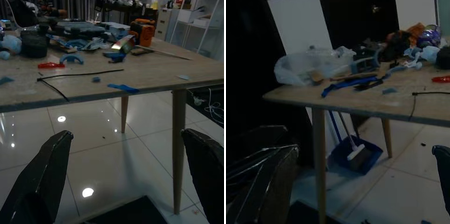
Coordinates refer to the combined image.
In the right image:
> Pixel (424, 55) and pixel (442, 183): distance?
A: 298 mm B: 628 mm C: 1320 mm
B: 628 mm
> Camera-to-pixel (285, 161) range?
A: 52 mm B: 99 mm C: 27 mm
B: 99 mm
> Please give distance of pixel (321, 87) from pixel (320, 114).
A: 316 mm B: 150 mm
B: 150 mm
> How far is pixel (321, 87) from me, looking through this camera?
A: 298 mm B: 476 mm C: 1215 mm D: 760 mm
D: 760 mm
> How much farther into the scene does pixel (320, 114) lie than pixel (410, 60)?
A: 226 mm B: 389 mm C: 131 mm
C: 131 mm
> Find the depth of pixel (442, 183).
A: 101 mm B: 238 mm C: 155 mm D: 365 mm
A: 101 mm
